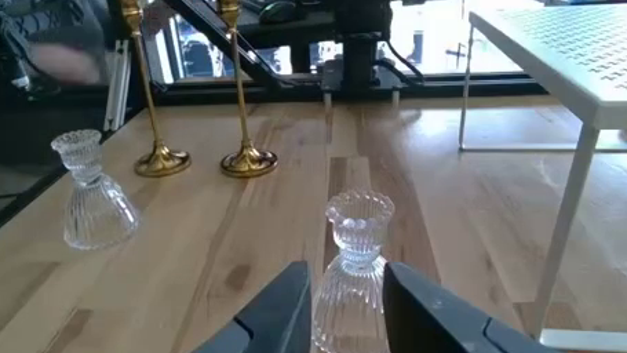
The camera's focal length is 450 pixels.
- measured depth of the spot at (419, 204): 43.3 cm
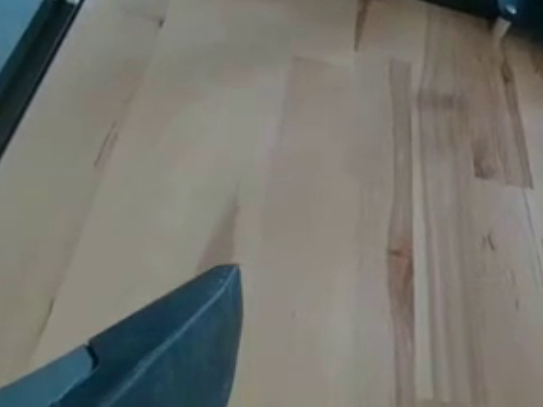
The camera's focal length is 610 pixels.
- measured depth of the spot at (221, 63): 41.6 cm
